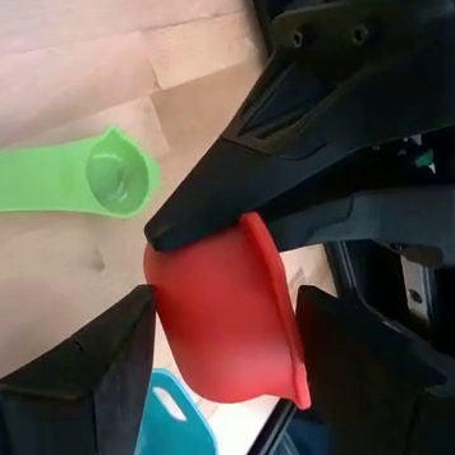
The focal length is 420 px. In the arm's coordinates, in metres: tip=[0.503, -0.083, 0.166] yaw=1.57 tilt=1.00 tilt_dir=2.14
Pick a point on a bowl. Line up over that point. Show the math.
Bowl: at (220, 320)
Going straight down, the gripper lands at: (224, 301)
Gap right in the image ~ -0.003 m
Gap up in the image ~ -0.004 m
Image right, in the arm's axes = (cos(yaw), sin(yaw)) = (cos(1.57), sin(1.57)) = (0.001, 1.000)
Image up, in the arm's axes = (-sin(yaw), cos(yaw)) = (-1.000, 0.001)
Move = gap right * image right + gap up * image up = -0.003 * (0.001, 1.000) + (-0.004) * (-1.000, 0.001) = (0.004, -0.003) m
Goal = tip + move = (0.503, -0.083) + (0.004, -0.003) = (0.507, -0.086) m
Distance to move = sqrt(0.004**2 + (-0.003)**2) = 0.005 m
Lined up before the move (within 0.02 m)? 0.005 < 0.02, so yes
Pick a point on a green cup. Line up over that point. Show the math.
Green cup: at (50, 184)
Going straight down, the gripper lands at: (224, 301)
Gap right in the image ~ 0.038 m (measured in the arm's xy plane; from this camera angle, the point appears left of the landing spot)
Gap up in the image ~ 0.059 m
Image right, in the arm's axes = (cos(yaw), sin(yaw)) = (cos(1.57), sin(1.57)) = (0.001, 1.000)
Image up, in the arm's axes = (-sin(yaw), cos(yaw)) = (-1.000, 0.001)
Move = gap right * image right + gap up * image up = 0.038 * (0.001, 1.000) + 0.059 * (-1.000, 0.001) = (-0.059, 0.038) m
Goal = tip + move = (0.503, -0.083) + (-0.059, 0.038) = (0.444, -0.045) m
Distance to move = sqrt((-0.059)**2 + 0.038**2) = 0.070 m
Lined up before the move (within 0.02 m)? 0.070 >= 0.02, so no
